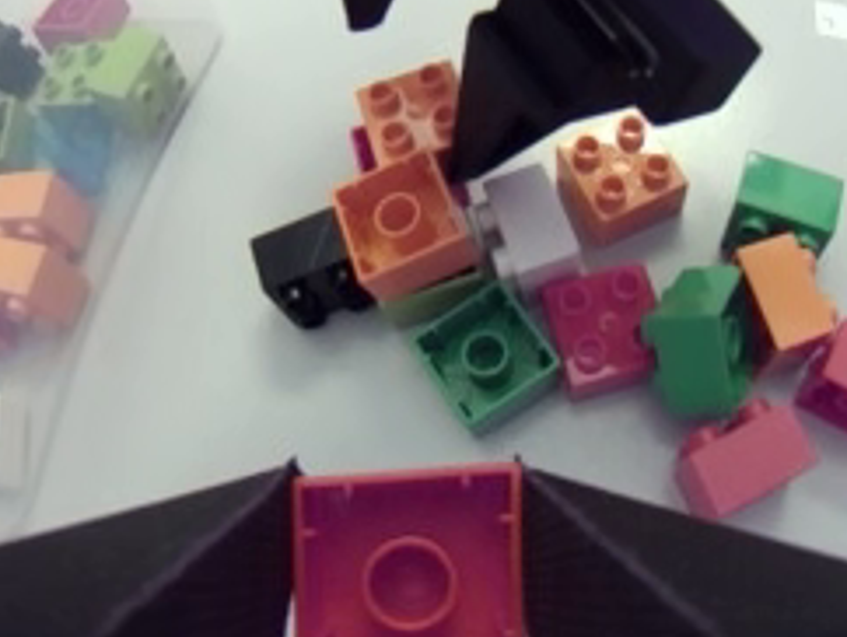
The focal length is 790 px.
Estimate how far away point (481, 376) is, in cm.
22.0
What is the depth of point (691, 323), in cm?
19.3
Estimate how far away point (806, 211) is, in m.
0.208
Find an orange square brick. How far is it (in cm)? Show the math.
Position in the image: (411, 246)
Edges: (377, 168), (426, 284)
Apparent span = √((426 − 377)² + (284 − 168)²) = 126 px
Actual span ≈ 3.7 cm
Depth = focal length × actual span / apparent span = 790 × 3.7 / 126 = 23.2 cm
